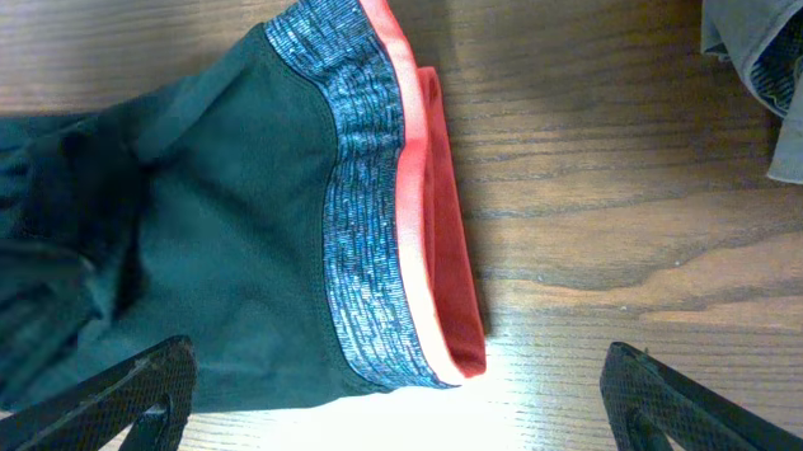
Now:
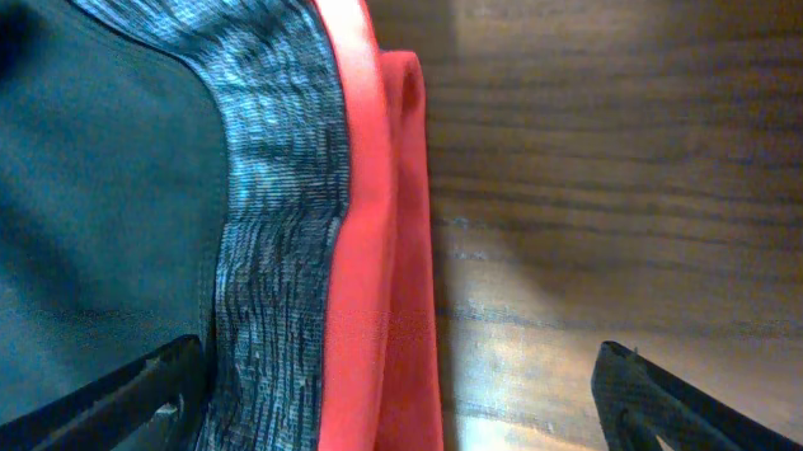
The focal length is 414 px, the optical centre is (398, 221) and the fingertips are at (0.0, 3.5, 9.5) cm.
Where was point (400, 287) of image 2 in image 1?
[439, 201]
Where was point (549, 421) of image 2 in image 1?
[538, 274]
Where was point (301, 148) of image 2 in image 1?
[377, 122]
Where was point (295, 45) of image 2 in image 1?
[375, 69]
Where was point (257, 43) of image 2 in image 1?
[356, 71]
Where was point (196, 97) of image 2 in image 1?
[320, 105]
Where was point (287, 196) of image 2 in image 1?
[370, 147]
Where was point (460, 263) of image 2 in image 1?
[472, 185]
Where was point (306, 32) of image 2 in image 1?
[381, 61]
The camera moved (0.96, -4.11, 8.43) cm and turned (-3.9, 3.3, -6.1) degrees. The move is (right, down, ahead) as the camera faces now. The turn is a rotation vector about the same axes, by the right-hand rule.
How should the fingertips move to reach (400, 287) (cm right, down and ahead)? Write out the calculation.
Match in image 1: (439, 201)
Lens distortion: small
Without the rotation = (439, 201) rotated by (3.9, -3.3, 6.1) degrees = (419, 176)
Disparity in y = 176 - 287 = -111 px
Pixels from centre = 176 - 221 = -45 px
Depth = (focal length · move down - pixels from centre · move ahead) / disparity = (414 · (-4.11) - (-45) · 8.43) / (-111) = (-1701.54 - (-379.35)) / (-111) = -1322.19 / (-111) = 11.9 cm
Right of the camera = (x - centre x) · depth / focal length = (400 - 398) · 11.9 / 414 = 0.1 cm
Down from the camera = (y - centre y) · depth / focal length = (287 - 221) · 11.9 / 414 = 1.9 cm
Offset = (right, down, depth) - fingertips = (0.1, 1.9, 11.9) - (0.0, 3.5, 9.5) = (0.1, -1.6, 2.4) cm
Between the fingers? no
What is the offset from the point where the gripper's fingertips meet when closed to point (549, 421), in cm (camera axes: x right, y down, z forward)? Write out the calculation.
Match in image 1: (538, 274)
Lens distortion: small
Without the rotation = (538, 274) rotated by (3.9, -3.3, 6.1) degrees = (506, 258)
Disparity in y = 258 - 421 = -163 px
Pixels from centre = 258 - 221 = 37 px
Depth = (focal length · move down - pixels from centre · move ahead) / disparity = (414 · (-4.11) - 37 · 8.43) / (-163) = (-1701.54 - 311.91) / (-163) = -2013.45 / (-163) = 12.4 cm
Right of the camera = (x - centre x) · depth / focal length = (549 - 398) · 12.4 / 414 = 4.5 cm
Down from the camera = (y - centre y) · depth / focal length = (421 - 221) · 12.4 / 414 = 6.0 cm
Offset = (right, down, depth) - fingertips = (4.5, 6.0, 12.4) - (0.0, 3.5, 9.5) = (4.5, 2.5, 2.9) cm
Between the fingers? no
